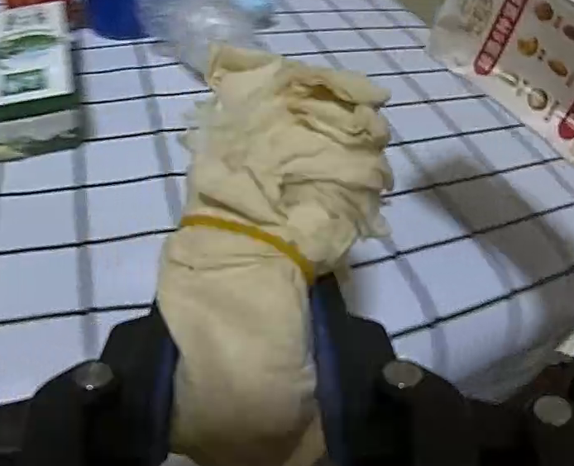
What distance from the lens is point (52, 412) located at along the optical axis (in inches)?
2.73

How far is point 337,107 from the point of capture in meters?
0.119

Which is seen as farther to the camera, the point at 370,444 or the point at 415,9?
the point at 415,9

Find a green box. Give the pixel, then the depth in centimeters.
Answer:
(31,81), 23.5 centimeters

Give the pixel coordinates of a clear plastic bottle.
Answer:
(199, 19)

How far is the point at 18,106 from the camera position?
22.3 centimetres

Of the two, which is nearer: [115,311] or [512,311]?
[115,311]

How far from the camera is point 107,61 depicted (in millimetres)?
323

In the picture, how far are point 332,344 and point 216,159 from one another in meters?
0.050

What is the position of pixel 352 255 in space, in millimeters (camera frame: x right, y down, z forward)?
(30, 11, 230)

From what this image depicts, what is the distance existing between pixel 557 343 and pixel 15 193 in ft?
1.122

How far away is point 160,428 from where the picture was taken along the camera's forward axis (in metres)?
0.078

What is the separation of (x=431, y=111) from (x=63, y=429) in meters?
0.306

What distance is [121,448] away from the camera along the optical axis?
0.230 ft

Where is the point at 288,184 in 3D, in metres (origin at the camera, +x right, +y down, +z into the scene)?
(0.000, -0.011, 0.111)

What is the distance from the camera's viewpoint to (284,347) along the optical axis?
97mm

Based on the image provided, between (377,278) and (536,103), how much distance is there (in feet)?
0.336

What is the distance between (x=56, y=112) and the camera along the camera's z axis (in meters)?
0.234

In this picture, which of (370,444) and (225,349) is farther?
(225,349)

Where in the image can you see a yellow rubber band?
[253,234]
